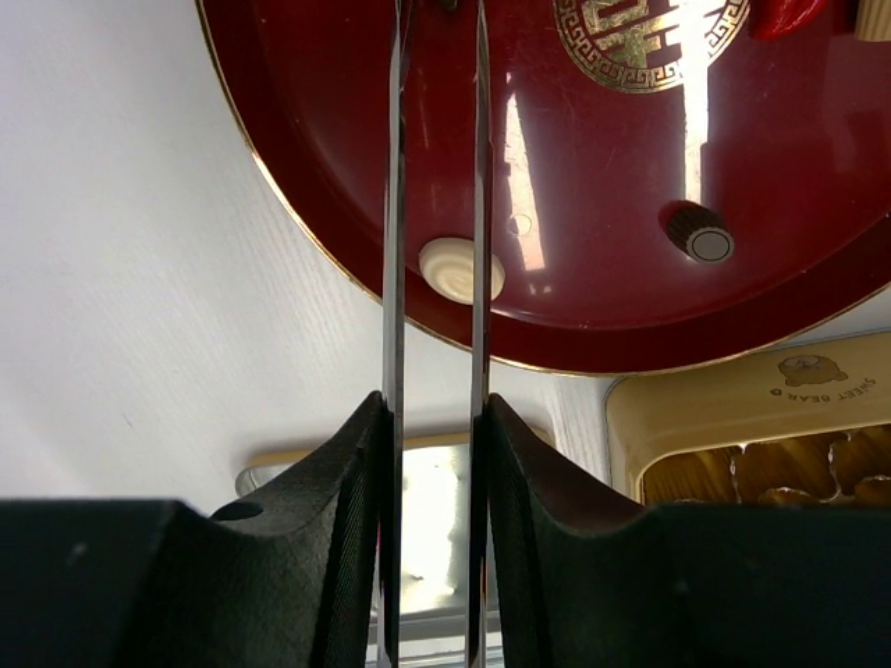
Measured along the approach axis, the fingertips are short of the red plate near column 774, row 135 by 11.3 centimeters.
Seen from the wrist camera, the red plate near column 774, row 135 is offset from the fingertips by 13.2 centimeters right.
